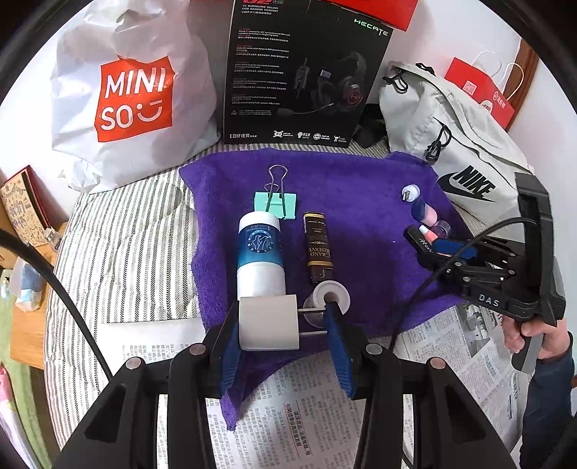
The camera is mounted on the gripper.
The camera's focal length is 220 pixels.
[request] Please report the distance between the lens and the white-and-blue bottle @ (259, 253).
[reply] 16.1cm
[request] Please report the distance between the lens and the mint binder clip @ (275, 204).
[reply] 21.7cm
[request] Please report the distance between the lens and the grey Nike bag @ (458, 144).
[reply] 24.3cm
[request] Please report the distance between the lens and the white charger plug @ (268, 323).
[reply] 10.0cm
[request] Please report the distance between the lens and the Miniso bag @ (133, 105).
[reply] 13.4cm
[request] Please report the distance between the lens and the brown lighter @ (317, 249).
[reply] 20.0cm
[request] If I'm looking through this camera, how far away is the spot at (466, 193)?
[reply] 28.7cm
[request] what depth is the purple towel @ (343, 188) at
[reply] 27.0cm
